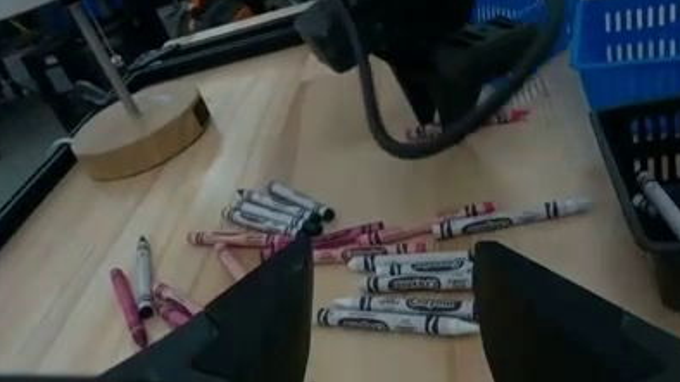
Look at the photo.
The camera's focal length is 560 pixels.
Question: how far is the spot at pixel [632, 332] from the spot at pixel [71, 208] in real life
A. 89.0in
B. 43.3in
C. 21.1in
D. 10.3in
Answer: C

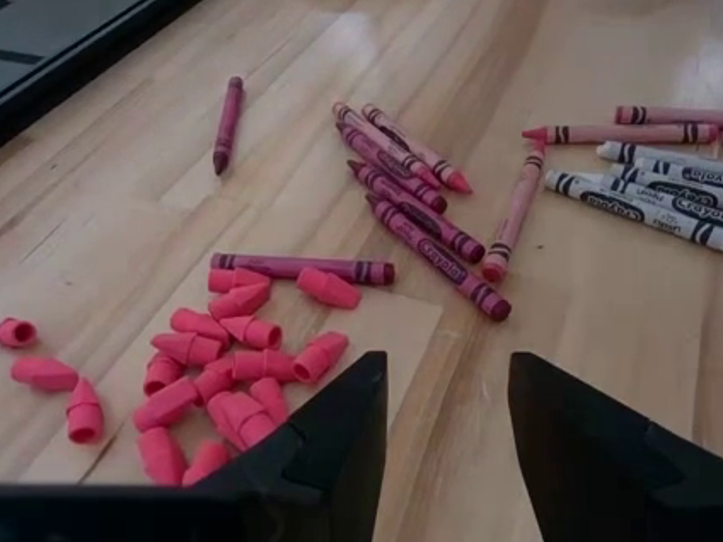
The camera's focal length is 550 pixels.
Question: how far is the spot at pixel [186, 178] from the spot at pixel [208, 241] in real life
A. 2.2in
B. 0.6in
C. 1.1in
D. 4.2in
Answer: A

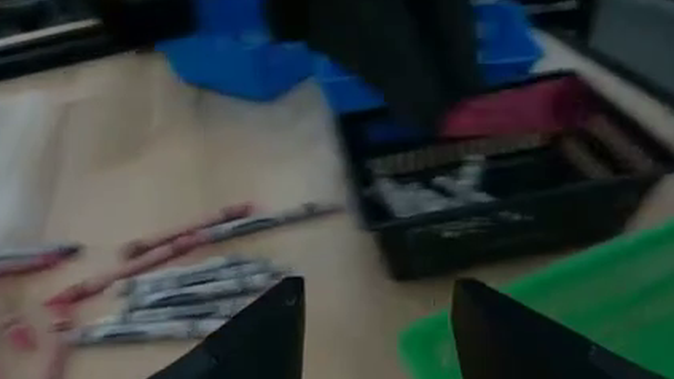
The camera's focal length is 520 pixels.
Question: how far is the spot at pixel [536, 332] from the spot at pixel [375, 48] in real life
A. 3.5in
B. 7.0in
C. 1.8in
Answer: A

